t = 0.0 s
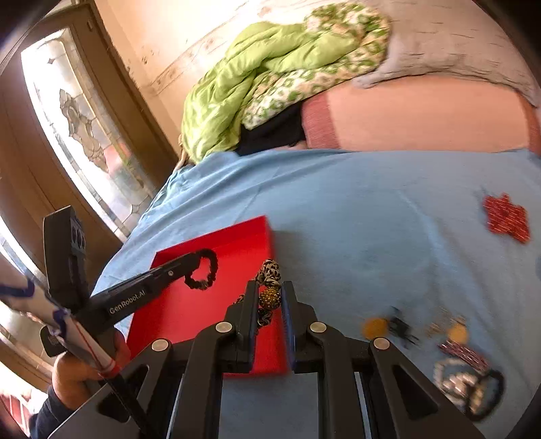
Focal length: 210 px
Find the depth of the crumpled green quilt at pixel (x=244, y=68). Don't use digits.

forty-eight centimetres

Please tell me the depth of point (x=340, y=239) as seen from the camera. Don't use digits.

twenty-seven centimetres

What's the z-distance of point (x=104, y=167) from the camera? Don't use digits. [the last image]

seventy-seven centimetres

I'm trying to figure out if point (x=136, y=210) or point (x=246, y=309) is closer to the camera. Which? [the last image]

point (x=246, y=309)

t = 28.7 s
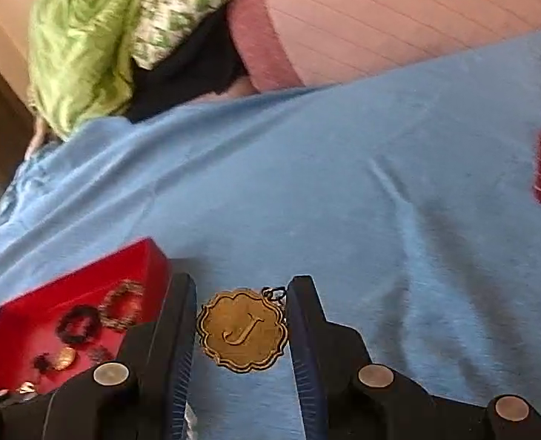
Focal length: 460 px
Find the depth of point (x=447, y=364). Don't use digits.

twenty-five centimetres

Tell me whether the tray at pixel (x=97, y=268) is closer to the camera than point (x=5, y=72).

yes

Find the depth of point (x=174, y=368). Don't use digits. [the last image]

eight centimetres

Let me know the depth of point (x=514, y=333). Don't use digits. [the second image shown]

twenty-four centimetres

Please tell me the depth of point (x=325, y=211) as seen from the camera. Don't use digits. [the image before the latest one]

thirty-three centimetres

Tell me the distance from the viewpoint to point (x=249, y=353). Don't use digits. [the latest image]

eleven centimetres

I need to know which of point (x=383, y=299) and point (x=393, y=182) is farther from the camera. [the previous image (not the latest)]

point (x=393, y=182)

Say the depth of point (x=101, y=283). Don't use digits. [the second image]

forty-eight centimetres

